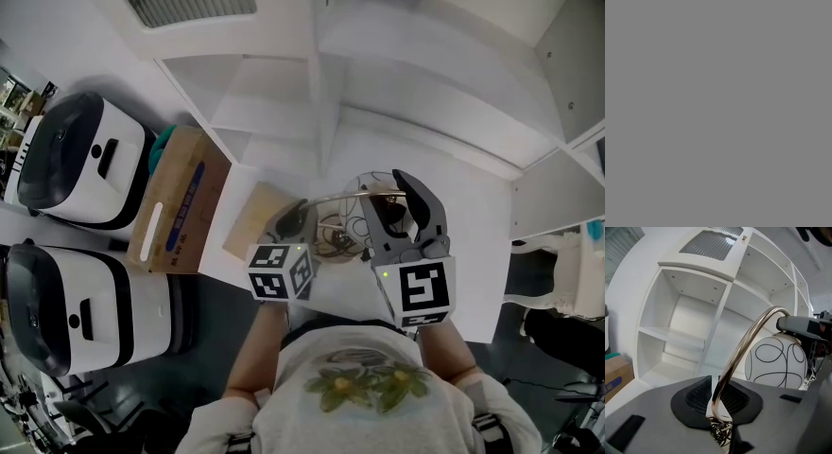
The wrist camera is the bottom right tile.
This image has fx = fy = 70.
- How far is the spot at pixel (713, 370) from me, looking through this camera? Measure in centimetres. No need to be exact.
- Looks like 49 centimetres.
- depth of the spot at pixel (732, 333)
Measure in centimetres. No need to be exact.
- 48 centimetres, roughly.
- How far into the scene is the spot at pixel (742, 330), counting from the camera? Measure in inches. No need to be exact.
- Estimated at 19 inches.
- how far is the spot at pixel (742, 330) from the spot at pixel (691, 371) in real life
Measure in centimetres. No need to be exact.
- About 46 centimetres apart.
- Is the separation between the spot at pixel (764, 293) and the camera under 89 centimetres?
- yes
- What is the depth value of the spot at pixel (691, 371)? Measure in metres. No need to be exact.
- Approximately 0.44 metres.
